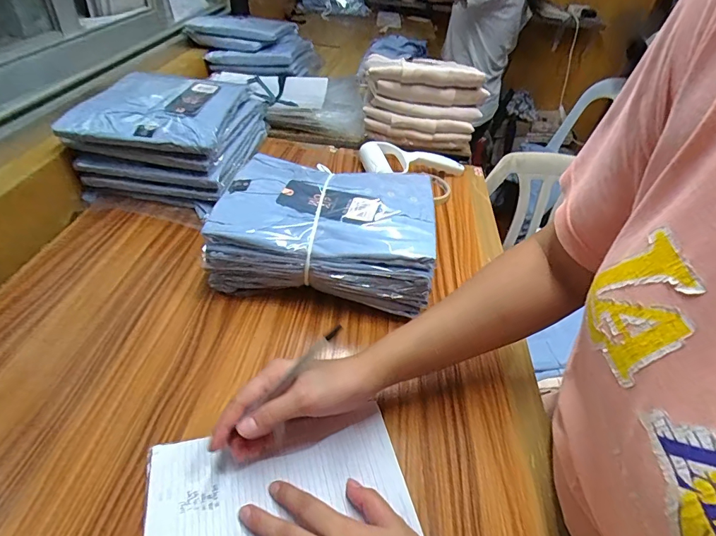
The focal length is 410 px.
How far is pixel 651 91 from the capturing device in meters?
0.233

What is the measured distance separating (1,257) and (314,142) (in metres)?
0.531

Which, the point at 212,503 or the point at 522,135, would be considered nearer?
the point at 212,503

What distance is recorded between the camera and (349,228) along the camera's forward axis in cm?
45.9

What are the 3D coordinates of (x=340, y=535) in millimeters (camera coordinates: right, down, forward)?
(-12, 188, 284)

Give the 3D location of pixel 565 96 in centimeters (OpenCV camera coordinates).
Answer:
(109.2, -90.6, 213.9)

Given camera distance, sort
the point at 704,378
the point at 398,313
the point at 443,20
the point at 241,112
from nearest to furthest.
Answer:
the point at 704,378 < the point at 398,313 < the point at 241,112 < the point at 443,20

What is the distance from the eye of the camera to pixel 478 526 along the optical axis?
0.328m

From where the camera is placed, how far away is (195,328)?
0.446 metres

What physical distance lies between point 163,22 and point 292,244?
0.789 m

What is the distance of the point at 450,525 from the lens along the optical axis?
1.070 ft

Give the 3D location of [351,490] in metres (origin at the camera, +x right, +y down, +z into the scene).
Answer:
(-0.005, 0.180, 0.328)

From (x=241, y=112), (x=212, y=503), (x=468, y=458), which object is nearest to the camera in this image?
(x=212, y=503)

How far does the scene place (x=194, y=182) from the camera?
581 mm

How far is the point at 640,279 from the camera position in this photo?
0.201 meters

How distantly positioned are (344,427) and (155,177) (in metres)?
0.443

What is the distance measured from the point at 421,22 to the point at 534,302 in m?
1.953

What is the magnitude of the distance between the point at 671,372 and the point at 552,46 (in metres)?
2.508

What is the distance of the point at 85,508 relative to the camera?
0.310 m

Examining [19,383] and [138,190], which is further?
[138,190]

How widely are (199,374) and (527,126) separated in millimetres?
2132

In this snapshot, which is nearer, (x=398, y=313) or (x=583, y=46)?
(x=398, y=313)

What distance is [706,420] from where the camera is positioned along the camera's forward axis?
0.545ft
